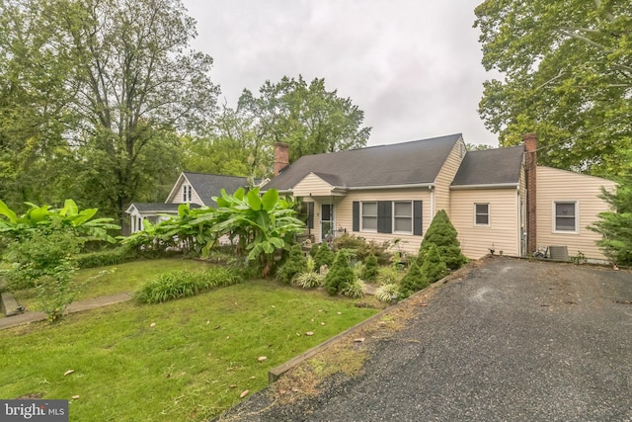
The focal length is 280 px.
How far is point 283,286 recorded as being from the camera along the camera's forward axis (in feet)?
26.0

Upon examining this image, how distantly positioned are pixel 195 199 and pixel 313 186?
9.94 metres

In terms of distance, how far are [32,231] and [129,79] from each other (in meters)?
14.4

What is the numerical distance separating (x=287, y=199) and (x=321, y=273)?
6985mm

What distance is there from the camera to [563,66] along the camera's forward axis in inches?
561

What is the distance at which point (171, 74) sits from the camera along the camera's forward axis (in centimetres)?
1897

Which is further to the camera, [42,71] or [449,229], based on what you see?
[42,71]

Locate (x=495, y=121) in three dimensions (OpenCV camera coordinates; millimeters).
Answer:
(11482, -5757, 18047)

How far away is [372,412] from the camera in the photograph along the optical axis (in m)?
2.37

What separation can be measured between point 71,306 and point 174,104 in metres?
16.6

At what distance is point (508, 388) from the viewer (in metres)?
2.66

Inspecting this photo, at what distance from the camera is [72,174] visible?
55.7 ft

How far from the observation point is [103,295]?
7.50m

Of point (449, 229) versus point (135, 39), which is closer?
point (449, 229)

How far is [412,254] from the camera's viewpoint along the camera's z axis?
35.8 ft

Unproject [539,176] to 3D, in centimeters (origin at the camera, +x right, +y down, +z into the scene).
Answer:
(929, -143, 1170)

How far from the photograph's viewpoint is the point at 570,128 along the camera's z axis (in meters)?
15.3

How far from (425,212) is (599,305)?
612 centimetres

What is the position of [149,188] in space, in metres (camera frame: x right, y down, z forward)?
(-12.94, -1.77, 21.91)

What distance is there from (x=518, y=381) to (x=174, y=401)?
3433 mm

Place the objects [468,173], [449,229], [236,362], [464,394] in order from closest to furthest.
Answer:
[464,394] → [236,362] → [449,229] → [468,173]

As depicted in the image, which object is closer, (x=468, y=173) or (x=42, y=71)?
(x=468, y=173)

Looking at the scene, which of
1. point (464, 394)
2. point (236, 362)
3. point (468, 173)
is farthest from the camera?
point (468, 173)
